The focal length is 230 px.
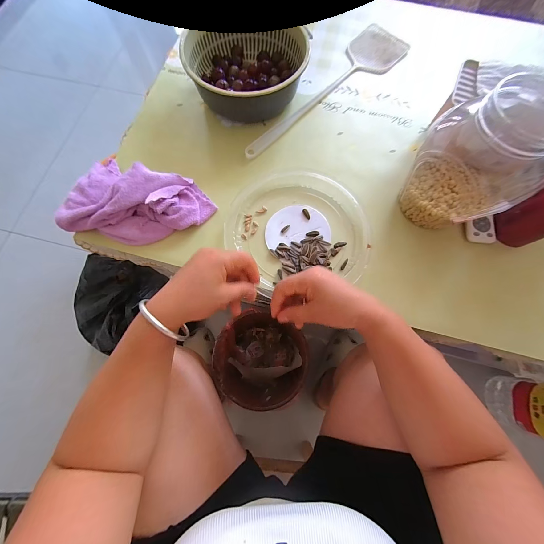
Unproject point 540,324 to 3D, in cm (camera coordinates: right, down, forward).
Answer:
(41.9, 8.2, 36.6)

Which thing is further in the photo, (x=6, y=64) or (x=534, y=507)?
(x=6, y=64)

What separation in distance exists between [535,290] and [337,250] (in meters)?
0.323

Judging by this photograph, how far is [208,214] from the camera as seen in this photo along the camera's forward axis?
40.0 centimetres

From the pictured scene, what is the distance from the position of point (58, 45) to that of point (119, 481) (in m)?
2.482

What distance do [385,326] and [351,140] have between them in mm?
371

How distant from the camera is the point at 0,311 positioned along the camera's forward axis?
88.9 centimetres

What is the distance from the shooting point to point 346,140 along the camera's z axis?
17.76 inches

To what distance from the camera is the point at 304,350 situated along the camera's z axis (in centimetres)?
56.7

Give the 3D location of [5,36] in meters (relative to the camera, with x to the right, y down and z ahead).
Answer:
(-1.511, -1.333, 1.330)

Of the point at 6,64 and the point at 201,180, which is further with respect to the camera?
the point at 6,64

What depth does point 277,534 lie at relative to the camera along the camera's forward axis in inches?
9.37

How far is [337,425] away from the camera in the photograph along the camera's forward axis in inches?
14.86

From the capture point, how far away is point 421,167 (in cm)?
38.6

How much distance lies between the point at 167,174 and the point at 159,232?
0.095m

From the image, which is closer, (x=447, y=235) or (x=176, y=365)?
(x=176, y=365)

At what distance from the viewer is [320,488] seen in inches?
16.64

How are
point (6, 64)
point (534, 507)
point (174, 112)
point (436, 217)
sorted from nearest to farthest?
point (534, 507) < point (436, 217) < point (174, 112) < point (6, 64)

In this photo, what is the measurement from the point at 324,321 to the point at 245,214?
23.0 cm

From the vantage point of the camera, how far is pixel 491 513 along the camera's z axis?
20.0 cm

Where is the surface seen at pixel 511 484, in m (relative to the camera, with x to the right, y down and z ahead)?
(0.223, 0.198, 0.218)

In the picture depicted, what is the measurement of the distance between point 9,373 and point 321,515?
4.135 ft

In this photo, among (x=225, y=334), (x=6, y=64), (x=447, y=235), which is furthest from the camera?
(x=6, y=64)
